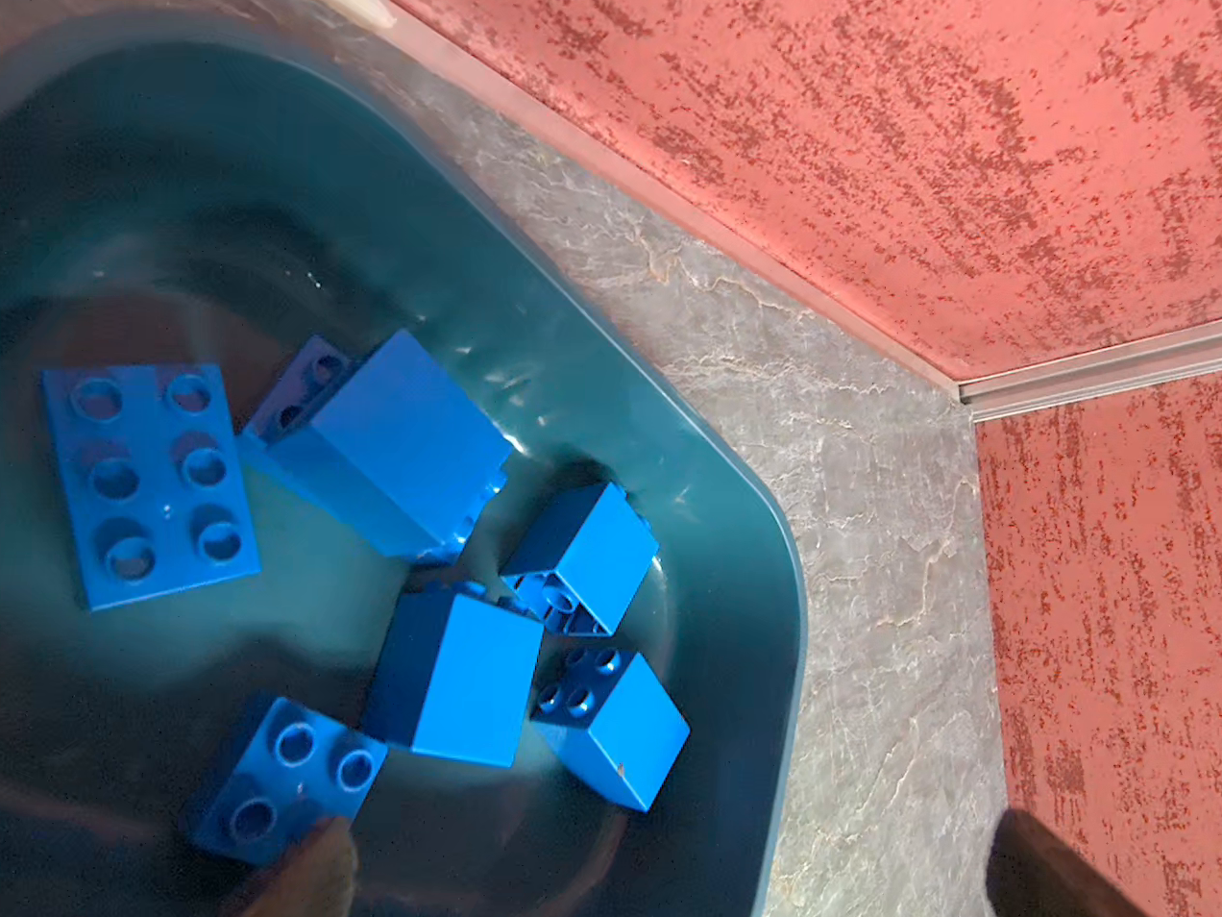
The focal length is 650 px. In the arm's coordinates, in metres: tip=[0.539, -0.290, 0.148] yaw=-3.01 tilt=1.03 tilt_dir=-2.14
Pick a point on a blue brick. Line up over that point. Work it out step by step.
Blue brick: pixel (149, 467)
Where the gripper would land: (361, 775)
Error right in the picture ~ -0.053 m
Error up in the picture ~ 0.065 m
Picture right, in the arm's axes = (cos(yaw), sin(yaw)) = (cos(-3.01), sin(-3.01)) = (-0.991, -0.131)
Picture up, in the arm's axes = (-sin(yaw), cos(yaw)) = (0.131, -0.991)
Move = error right * picture right + error up * picture up = -0.053 * (-0.991, -0.131) + 0.065 * (0.131, -0.991) = (0.061, -0.057) m
New position = tip + move = (0.539, -0.290) + (0.061, -0.057) = (0.600, -0.347) m
Length of the move = sqrt(0.061**2 + (-0.057)**2) = 0.083 m
Already lined up (within 0.02 m)? 0.083 >= 0.02, so no
